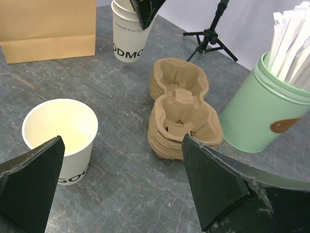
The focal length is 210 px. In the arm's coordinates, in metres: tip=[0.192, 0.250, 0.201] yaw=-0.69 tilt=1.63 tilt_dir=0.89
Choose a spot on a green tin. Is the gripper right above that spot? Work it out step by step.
Green tin: pixel (259, 116)
Going straight down, the gripper lands at: (106, 221)
Gap right in the picture ≈ 0.240 m
Gap up in the picture ≈ 0.145 m
Picture right, in the arm's axes = (cos(yaw), sin(yaw)) = (cos(-0.69), sin(-0.69)) = (0.771, -0.637)
Picture up, in the arm's axes = (-sin(yaw), cos(yaw)) = (0.637, 0.771)
Move = gap right * picture right + gap up * picture up = 0.240 * (0.771, -0.637) + 0.145 * (0.637, 0.771) = (0.277, -0.041) m
New position = tip + move = (0.192, 0.250) + (0.277, -0.041) = (0.469, 0.209) m
Length of the move = sqrt(0.277^2 + (-0.041)^2) = 0.280 m
Lined up (within 0.02 m)? 0.280 >= 0.02, so no
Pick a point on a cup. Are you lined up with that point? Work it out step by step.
Cup: pixel (66, 131)
Going straight down, the gripper lands at: (106, 221)
Gap right in the picture ≈ -0.064 m
Gap up in the picture ≈ 0.086 m
Picture right, in the arm's axes = (cos(yaw), sin(yaw)) = (cos(-0.69), sin(-0.69)) = (0.771, -0.637)
Picture up, in the arm's axes = (-sin(yaw), cos(yaw)) = (0.637, 0.771)
Move = gap right * picture right + gap up * picture up = -0.064 * (0.771, -0.637) + 0.086 * (0.637, 0.771) = (0.005, 0.107) m
New position = tip + move = (0.192, 0.250) + (0.005, 0.107) = (0.197, 0.357) m
Length of the move = sqrt(0.005^2 + 0.107^2) = 0.107 m
Lined up (within 0.02 m)? 0.107 >= 0.02, so no
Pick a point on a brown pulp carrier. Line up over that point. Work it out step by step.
Brown pulp carrier: pixel (179, 116)
Going straight down, the gripper lands at: (106, 221)
Gap right in the picture ≈ 0.115 m
Gap up in the picture ≈ 0.159 m
Picture right, in the arm's axes = (cos(yaw), sin(yaw)) = (cos(-0.69), sin(-0.69)) = (0.771, -0.637)
Picture up, in the arm's axes = (-sin(yaw), cos(yaw)) = (0.637, 0.771)
Move = gap right * picture right + gap up * picture up = 0.115 * (0.771, -0.637) + 0.159 * (0.637, 0.771) = (0.190, 0.049) m
New position = tip + move = (0.192, 0.250) + (0.190, 0.049) = (0.382, 0.299) m
Length of the move = sqrt(0.190^2 + 0.049^2) = 0.196 m
Lined up before the move (within 0.02 m)? 0.196 >= 0.02, so no
